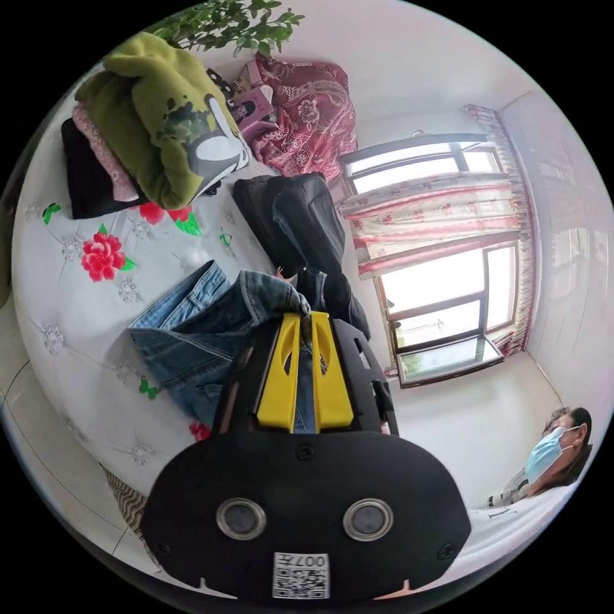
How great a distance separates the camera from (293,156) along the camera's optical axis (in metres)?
0.878

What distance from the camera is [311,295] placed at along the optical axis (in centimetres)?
77.2

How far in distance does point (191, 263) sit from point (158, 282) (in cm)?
9.3

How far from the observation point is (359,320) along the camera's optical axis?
76.8 cm

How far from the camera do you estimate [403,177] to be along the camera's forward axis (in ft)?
5.166

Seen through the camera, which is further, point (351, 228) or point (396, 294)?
point (396, 294)

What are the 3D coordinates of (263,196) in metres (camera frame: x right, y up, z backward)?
(-0.155, 0.394, -0.528)

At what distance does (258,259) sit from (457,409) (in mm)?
2841

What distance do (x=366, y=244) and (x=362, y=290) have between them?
1.849ft

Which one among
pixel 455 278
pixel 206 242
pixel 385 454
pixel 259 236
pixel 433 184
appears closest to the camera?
pixel 385 454

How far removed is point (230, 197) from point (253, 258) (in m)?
0.224

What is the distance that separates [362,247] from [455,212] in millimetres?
1110

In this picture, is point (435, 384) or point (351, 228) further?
point (435, 384)

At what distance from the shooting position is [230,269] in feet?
1.466

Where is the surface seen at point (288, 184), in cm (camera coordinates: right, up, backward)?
(-6.5, 40.6, -48.8)

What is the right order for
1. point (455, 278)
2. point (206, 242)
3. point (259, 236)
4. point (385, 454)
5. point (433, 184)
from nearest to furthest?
point (385, 454)
point (206, 242)
point (259, 236)
point (433, 184)
point (455, 278)

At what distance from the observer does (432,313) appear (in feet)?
7.098

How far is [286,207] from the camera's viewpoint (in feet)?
1.729

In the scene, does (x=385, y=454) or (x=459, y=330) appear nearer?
(x=385, y=454)

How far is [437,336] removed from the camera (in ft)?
7.523

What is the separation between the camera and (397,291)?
85.16 inches

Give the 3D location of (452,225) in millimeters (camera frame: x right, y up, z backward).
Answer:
(1497, 895, -1377)

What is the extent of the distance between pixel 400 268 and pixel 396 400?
1.838m
